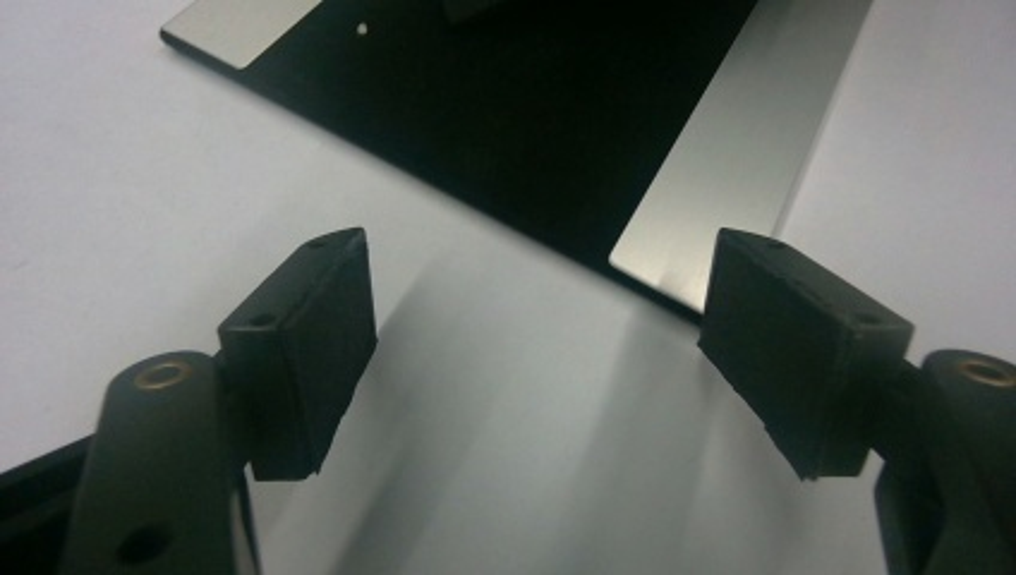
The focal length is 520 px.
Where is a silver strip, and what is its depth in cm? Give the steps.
Location: (724, 183)
Opposite edges: (698, 108), (802, 169)
Apparent size = sqrt((802 - 698)^2 + (169 - 108)^2) = 121 px
Actual size: about 3.0 cm
Distance = focal length * actual size / apparent size = 520 * 3.0 / 121 = 12.9 cm
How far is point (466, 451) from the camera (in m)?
0.097
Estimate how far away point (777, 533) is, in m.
0.093
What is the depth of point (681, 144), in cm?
13.2
